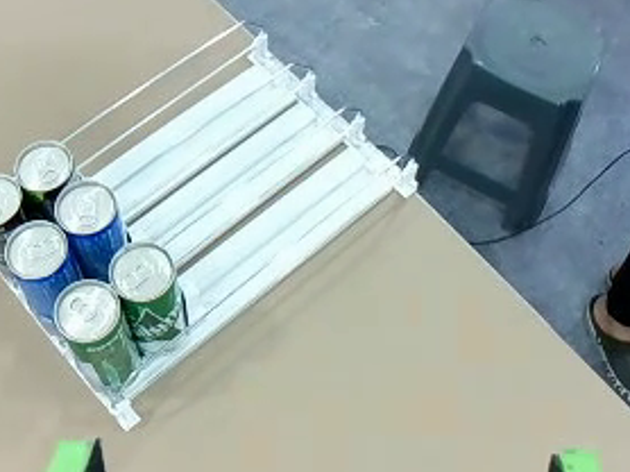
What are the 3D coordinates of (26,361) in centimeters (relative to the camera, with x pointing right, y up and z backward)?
(-27.0, -11.8, -72.4)

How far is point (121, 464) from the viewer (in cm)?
68.7

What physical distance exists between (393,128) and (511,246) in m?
0.407

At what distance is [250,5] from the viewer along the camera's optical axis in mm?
2108

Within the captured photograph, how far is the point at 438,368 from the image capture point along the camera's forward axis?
74.5 cm

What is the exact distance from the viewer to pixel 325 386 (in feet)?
2.399

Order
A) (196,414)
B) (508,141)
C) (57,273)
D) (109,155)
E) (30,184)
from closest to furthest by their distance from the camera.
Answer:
(57,273) → (30,184) → (196,414) → (109,155) → (508,141)

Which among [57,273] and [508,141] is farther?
[508,141]

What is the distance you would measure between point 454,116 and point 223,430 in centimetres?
111.4

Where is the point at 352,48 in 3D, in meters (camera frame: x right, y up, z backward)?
(0.097, 0.483, -2.065)

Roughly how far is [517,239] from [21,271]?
1.425 m

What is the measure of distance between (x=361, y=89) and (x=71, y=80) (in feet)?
3.994

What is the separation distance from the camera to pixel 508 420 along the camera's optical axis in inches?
28.58

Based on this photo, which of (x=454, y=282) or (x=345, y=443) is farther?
(x=454, y=282)

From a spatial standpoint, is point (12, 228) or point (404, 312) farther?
point (404, 312)

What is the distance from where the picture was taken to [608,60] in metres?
2.120

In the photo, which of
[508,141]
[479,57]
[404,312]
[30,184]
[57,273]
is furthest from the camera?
[508,141]

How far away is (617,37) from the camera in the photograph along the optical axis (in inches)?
85.20

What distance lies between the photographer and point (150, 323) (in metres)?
0.654

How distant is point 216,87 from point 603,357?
1.205 metres

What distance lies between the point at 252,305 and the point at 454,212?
3.825ft

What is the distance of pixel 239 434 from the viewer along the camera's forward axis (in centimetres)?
70.7

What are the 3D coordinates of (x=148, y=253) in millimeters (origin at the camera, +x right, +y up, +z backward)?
(-131, -13, -630)
